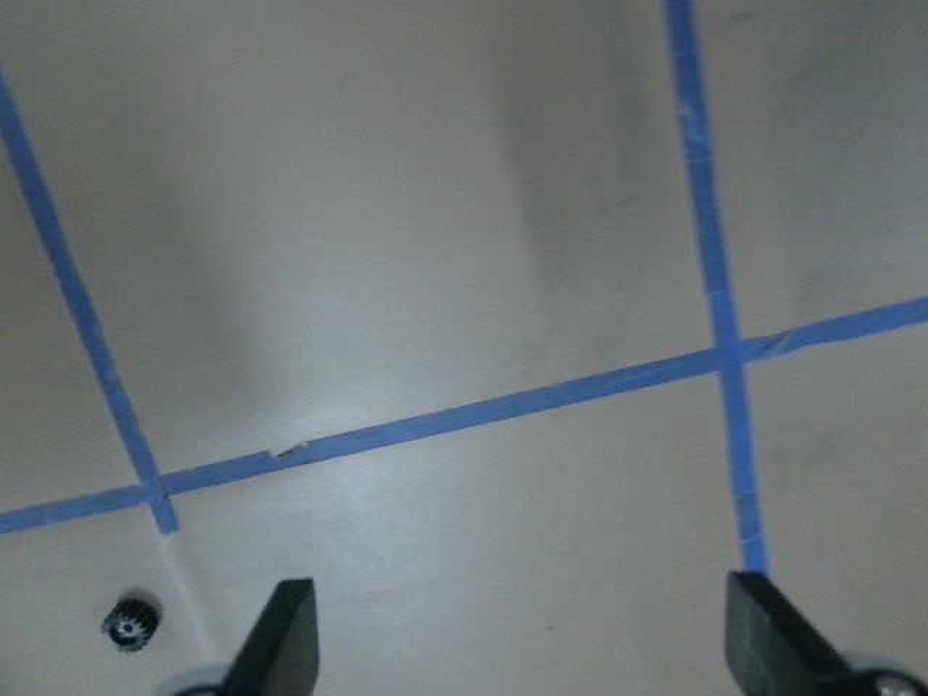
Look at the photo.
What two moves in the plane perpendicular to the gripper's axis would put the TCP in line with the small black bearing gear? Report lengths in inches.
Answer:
6.5 inches left / 3.3 inches down
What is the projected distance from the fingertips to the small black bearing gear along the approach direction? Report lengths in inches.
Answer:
Roughly 5.4 inches
